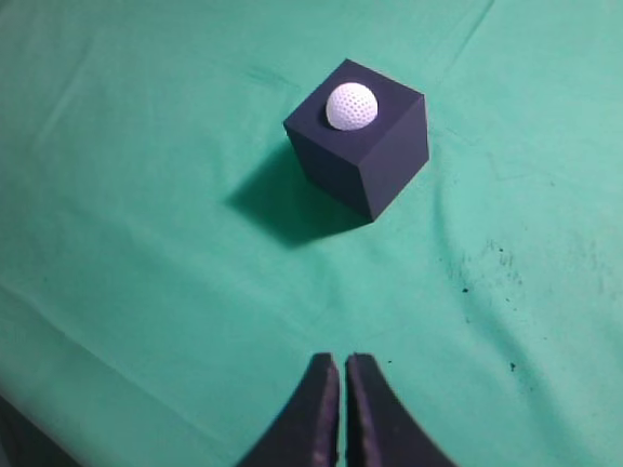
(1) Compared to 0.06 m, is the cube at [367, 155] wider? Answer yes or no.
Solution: Yes.
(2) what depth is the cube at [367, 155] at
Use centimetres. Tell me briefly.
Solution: The cube at [367, 155] is at a depth of 38.2 cm.
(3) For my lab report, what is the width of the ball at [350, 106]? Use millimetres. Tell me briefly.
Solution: The real width of the ball at [350, 106] is roughly 39 mm.
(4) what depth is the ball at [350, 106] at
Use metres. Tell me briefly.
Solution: In camera coordinates, the ball at [350, 106] has a depth of 0.391 m.
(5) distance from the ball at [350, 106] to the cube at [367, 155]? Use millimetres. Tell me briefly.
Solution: The distance from the ball at [350, 106] to the cube at [367, 155] is 40 mm.
